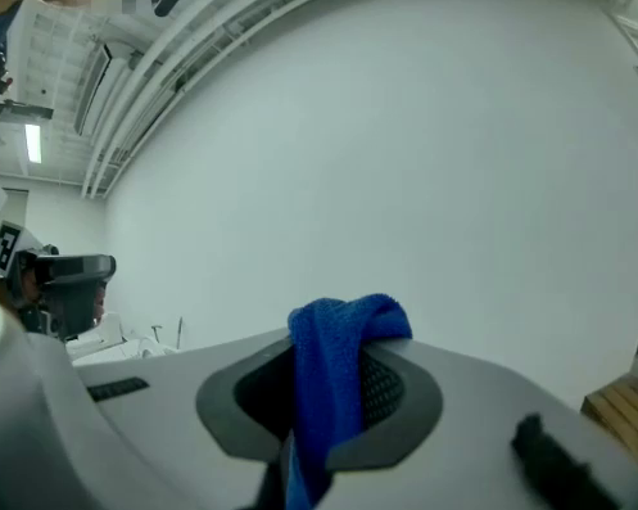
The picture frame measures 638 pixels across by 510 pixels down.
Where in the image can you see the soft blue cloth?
[344, 324]

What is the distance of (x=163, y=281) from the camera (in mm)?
1335

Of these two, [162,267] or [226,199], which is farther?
[162,267]

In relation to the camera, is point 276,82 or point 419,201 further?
point 276,82

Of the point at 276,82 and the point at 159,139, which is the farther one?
the point at 159,139

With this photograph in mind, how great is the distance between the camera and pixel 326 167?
0.704m

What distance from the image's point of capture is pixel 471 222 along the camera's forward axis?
1.694ft

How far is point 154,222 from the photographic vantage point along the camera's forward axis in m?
1.359

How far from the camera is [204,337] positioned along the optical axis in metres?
1.139

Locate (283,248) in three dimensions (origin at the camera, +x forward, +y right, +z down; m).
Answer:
(0.823, -0.154, -0.026)

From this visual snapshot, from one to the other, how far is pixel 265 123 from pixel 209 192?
507 mm

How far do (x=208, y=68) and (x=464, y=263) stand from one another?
1.812 meters

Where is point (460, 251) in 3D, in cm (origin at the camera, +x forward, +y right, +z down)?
(54.2, 45.5, -0.2)

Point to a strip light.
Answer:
(34, 141)

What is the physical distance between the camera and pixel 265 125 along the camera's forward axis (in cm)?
81.3

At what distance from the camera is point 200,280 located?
110.4cm

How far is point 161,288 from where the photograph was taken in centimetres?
136.6

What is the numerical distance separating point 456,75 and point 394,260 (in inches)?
29.92

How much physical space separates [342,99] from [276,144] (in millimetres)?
355
